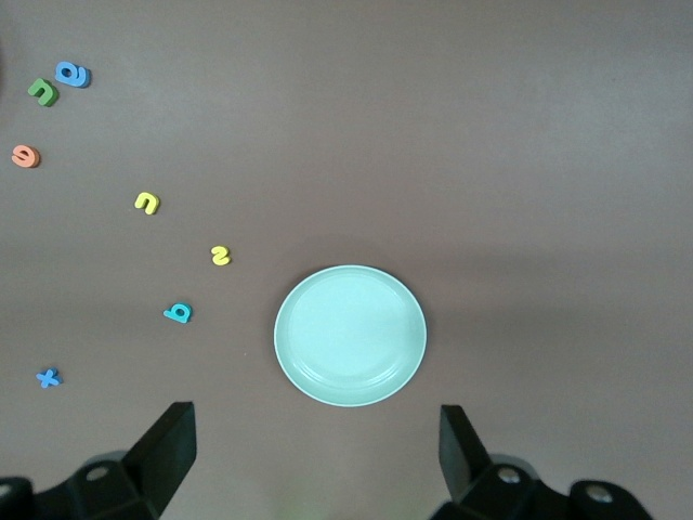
(1) In the left-right direction, how far is the blue plate seen at (350, 327) from the fingers, in centimetres? Answer in JSON. Count right as positive.
Solution: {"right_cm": 1.6}
